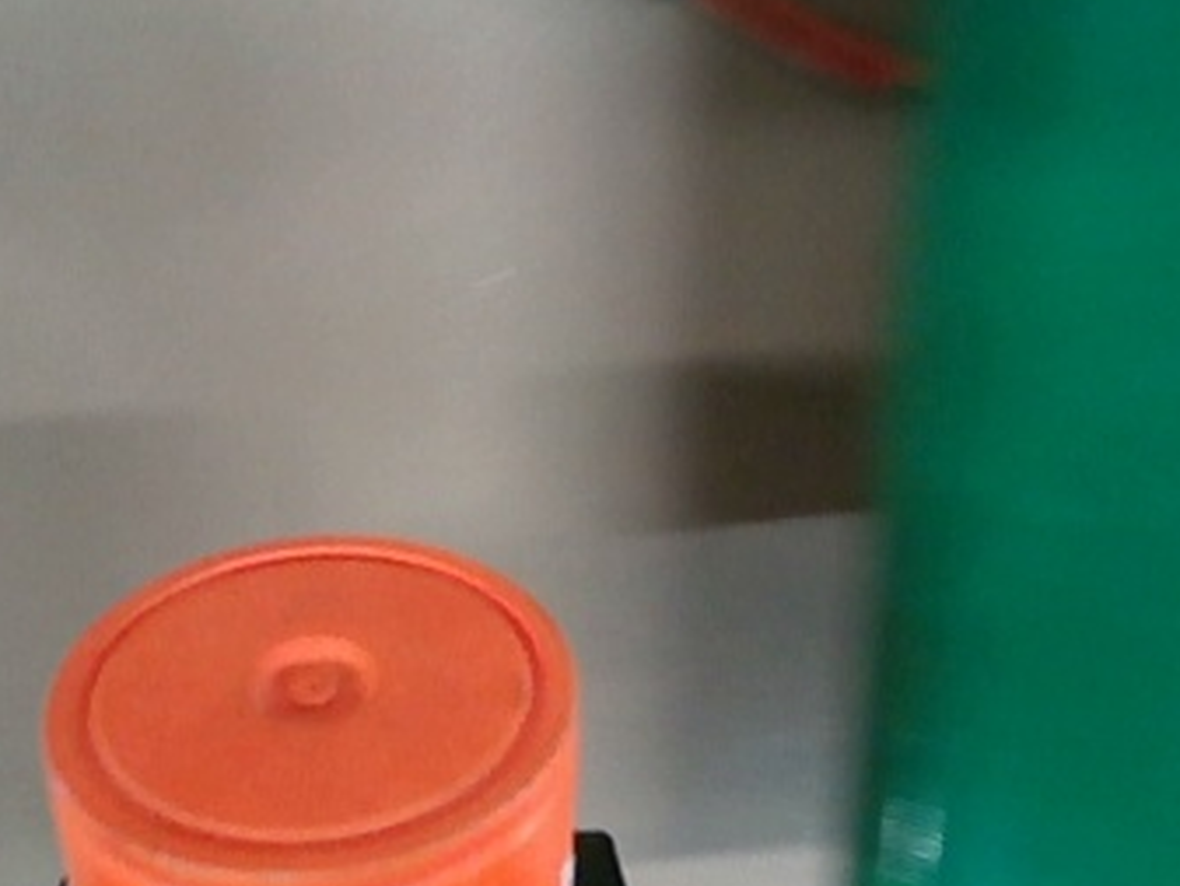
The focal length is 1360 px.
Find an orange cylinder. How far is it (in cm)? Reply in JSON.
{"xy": [309, 744], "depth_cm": 11.5}
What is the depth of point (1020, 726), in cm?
16.5
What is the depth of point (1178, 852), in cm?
17.4
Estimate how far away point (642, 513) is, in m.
0.227
